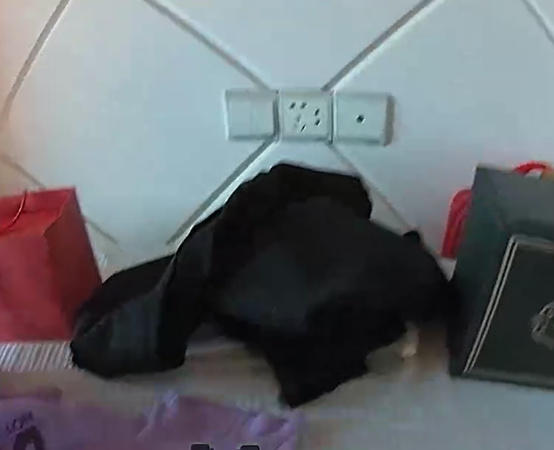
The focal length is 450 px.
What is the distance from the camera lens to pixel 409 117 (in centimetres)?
66.9

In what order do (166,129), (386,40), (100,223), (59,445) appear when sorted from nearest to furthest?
(59,445)
(386,40)
(166,129)
(100,223)

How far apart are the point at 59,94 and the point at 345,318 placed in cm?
61.1

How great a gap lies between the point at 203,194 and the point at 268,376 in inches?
16.55

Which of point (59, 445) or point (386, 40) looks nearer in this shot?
point (59, 445)

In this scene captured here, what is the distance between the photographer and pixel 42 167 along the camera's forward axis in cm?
76.2

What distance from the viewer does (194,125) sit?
712 millimetres

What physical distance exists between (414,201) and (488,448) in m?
0.46

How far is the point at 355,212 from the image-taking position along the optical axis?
0.47 m

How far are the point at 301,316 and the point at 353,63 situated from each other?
434mm

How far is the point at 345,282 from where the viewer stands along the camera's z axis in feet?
1.28

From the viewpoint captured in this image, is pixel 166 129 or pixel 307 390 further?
pixel 166 129

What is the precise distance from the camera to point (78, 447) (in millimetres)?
324

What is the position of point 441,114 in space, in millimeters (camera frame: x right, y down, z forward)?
(252, -181, 661)

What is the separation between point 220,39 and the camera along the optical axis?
642 millimetres

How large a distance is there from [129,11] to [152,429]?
0.59 m

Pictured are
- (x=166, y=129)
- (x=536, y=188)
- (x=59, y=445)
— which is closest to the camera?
(x=59, y=445)

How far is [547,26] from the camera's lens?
0.56 meters

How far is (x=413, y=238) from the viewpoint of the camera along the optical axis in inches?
18.05

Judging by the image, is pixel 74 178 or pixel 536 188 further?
pixel 74 178

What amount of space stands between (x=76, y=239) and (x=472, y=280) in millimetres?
405

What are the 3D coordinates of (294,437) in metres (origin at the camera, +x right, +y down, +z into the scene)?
(0.017, 0.175, 0.349)

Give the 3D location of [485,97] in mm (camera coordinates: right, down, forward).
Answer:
(319, -214, 634)
